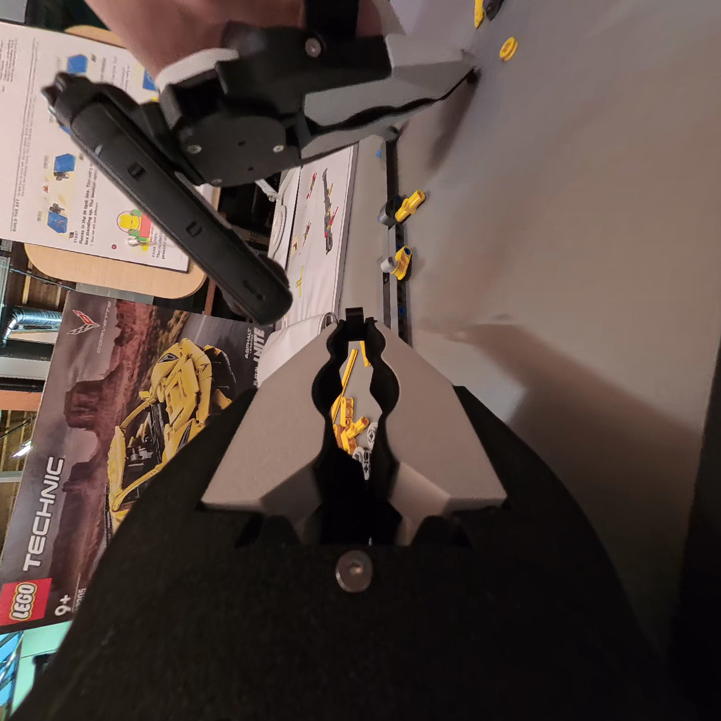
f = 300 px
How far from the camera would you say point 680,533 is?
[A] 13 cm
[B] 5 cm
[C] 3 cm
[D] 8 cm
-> D
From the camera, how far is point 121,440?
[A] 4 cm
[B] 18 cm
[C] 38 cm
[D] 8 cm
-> C
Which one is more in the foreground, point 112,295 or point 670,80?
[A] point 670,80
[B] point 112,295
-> A
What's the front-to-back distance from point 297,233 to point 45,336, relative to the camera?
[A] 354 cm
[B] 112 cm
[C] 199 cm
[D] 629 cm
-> A
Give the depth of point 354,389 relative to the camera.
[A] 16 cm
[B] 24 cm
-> B
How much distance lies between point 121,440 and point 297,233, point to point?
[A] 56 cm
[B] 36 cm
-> B
